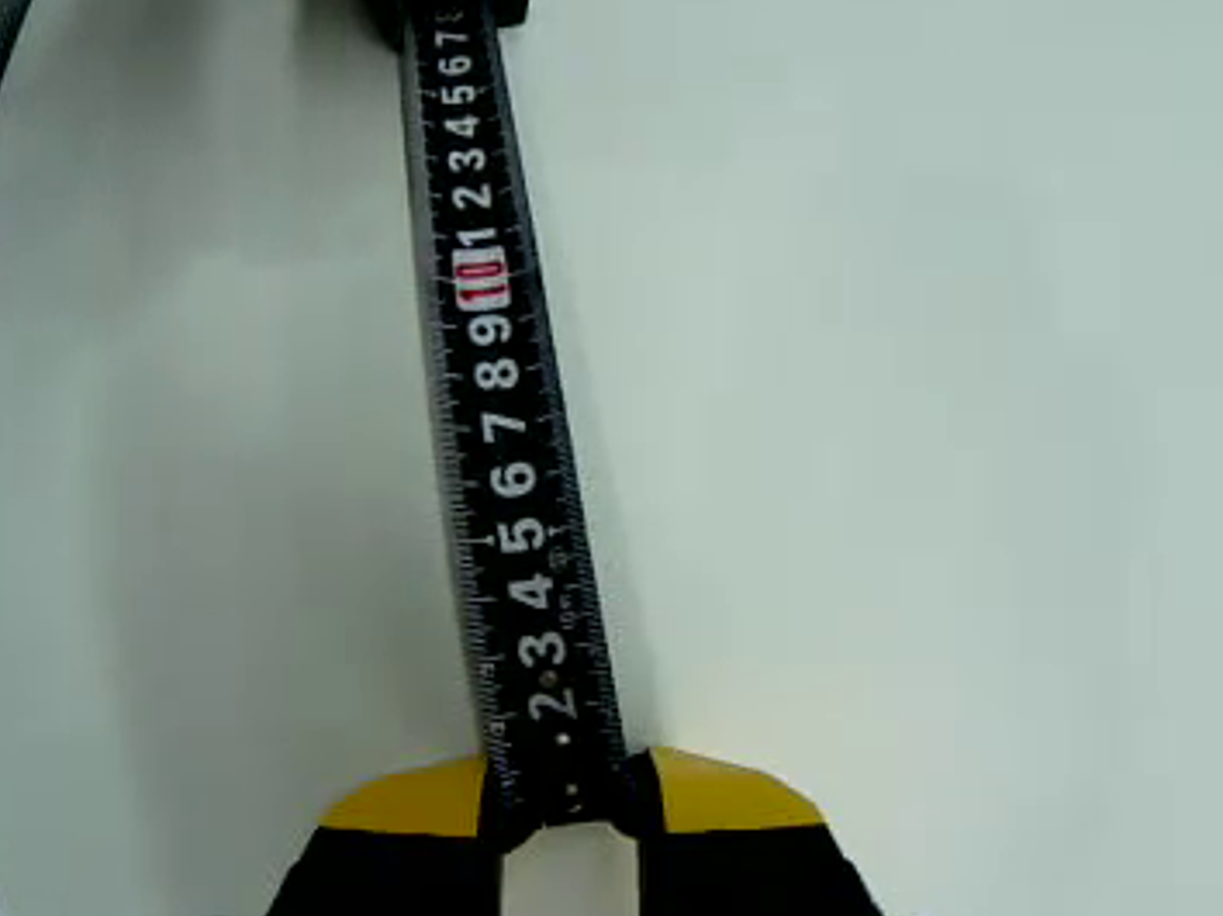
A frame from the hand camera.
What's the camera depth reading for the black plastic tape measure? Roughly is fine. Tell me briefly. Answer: In this image, the depth of the black plastic tape measure is roughly 5in.
